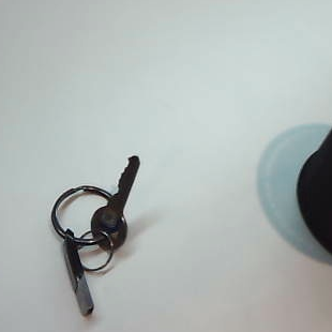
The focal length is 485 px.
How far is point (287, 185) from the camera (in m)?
0.292
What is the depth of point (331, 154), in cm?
24.8
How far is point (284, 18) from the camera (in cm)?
37.8
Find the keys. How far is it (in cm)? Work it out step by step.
Position in the image: (93, 231)
Opposite edges: (53, 225), (125, 238)
Apparent size = sqrt((125 - 53)^2 + (238 - 225)^2) = 73 px
True size ≈ 3.9 cm
Depth = focal length * true size / apparent size = 485 * 3.9 / 73 = 25.9 cm
